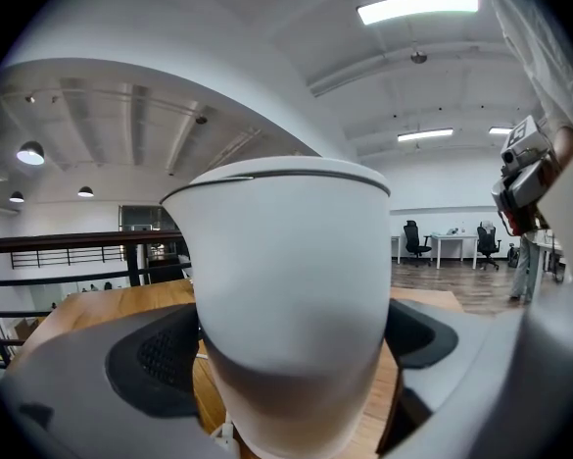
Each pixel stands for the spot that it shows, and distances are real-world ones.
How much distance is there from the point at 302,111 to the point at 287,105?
1.227 feet

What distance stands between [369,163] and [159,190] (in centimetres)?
735.3

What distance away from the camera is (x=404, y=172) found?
350.0cm

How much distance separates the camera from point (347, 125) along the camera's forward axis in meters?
2.991

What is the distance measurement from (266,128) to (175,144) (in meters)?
3.679

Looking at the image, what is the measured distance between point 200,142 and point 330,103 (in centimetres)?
349.0

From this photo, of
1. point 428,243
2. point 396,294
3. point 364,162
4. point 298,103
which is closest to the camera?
point 396,294

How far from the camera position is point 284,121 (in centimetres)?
159.3

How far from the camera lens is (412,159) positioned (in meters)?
3.302

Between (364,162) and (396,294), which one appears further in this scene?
(364,162)

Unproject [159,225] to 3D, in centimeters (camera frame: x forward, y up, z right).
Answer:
(467.4, 19.8, -484.8)

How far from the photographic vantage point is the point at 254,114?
1280 millimetres

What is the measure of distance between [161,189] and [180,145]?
7.343 ft

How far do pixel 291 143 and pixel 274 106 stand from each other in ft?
1.727

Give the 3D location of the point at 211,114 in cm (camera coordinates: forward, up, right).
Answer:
(254.2, 247.7, -162.8)

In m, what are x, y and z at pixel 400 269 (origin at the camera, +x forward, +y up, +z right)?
(2.974, -0.953, 2.751)

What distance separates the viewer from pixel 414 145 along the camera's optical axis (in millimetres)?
2959

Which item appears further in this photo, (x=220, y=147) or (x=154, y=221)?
(x=154, y=221)

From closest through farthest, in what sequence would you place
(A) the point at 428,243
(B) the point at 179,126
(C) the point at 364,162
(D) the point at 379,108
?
(D) the point at 379,108
(B) the point at 179,126
(A) the point at 428,243
(C) the point at 364,162

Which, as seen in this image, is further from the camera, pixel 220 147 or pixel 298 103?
pixel 220 147

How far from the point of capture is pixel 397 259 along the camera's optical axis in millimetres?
3765

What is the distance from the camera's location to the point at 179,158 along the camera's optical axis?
4.097 m

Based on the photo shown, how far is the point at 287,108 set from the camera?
166.5cm
